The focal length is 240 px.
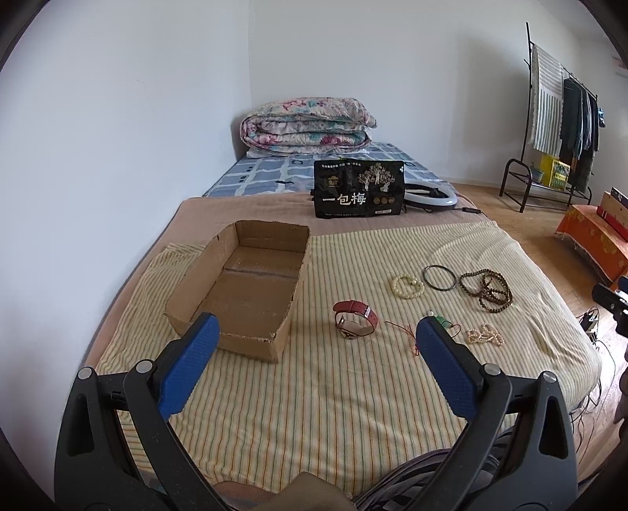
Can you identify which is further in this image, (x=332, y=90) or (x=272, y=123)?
(x=332, y=90)

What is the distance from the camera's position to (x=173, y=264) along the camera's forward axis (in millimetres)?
457

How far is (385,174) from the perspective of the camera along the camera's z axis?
0.58 meters

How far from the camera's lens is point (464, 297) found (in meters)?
0.37

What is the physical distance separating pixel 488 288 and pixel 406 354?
9.57 inches

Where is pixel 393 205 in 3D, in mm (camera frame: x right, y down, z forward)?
(208, -113, 613)

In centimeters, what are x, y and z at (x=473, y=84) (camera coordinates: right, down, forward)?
(133.7, -137.3, 134.8)

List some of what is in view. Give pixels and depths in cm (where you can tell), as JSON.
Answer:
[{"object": "folded quilt", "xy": [308, 126], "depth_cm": 119.6}, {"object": "pearl strand", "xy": [484, 336]}, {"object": "cream bead bracelet", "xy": [408, 284]}, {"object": "black snack bag", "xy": [359, 188], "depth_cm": 59.4}, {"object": "green bead", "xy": [443, 320]}, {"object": "brown bead necklace", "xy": [486, 289]}]

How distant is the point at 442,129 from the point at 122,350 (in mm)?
2226

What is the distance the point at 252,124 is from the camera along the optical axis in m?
1.14

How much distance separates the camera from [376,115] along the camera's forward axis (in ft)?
5.20

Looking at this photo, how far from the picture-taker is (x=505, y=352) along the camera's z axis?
263 mm

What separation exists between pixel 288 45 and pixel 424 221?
62.25 inches

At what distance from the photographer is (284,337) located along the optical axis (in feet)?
1.00

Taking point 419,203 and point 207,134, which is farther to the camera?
point 207,134

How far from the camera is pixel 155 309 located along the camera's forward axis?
354 millimetres

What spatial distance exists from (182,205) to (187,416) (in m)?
0.64

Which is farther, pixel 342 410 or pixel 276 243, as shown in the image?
pixel 276 243
